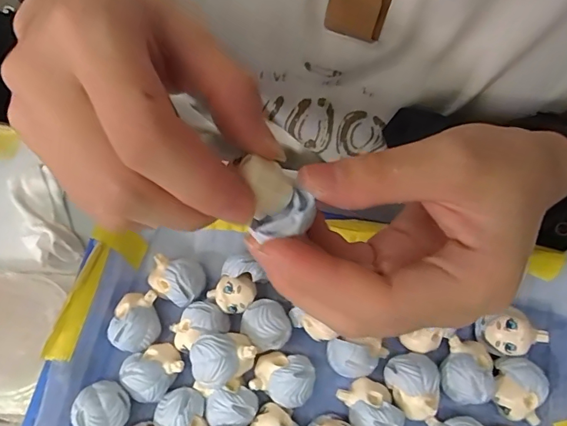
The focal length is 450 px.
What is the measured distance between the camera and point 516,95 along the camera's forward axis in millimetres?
228

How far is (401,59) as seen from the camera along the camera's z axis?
21.9 cm

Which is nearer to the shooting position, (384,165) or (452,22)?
(384,165)

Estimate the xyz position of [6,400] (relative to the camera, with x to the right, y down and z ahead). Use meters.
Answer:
(-0.133, 0.090, 0.215)

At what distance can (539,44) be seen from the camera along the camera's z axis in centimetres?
20.5

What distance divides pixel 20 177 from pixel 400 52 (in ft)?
0.739

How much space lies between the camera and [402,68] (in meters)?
0.223

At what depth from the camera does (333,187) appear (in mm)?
152

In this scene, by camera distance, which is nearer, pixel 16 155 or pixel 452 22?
pixel 452 22

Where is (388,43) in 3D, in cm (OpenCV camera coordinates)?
(4.9, -8.0, 21.4)

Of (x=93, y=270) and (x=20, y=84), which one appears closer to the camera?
(x=20, y=84)

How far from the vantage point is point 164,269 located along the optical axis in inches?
8.99

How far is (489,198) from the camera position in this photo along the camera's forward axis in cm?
15.6

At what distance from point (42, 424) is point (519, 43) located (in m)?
0.266

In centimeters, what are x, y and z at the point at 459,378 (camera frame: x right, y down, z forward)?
(7.9, 7.5, 20.8)

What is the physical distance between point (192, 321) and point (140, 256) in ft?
0.173

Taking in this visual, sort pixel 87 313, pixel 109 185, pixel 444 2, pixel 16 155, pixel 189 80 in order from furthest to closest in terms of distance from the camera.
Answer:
pixel 16 155, pixel 87 313, pixel 444 2, pixel 189 80, pixel 109 185

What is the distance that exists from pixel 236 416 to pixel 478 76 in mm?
191

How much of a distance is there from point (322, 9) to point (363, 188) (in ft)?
0.342

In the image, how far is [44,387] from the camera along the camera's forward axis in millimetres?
197

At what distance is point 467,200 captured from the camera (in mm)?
156

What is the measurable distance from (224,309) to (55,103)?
12.9cm

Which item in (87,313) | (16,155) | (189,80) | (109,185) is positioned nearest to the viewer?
(109,185)
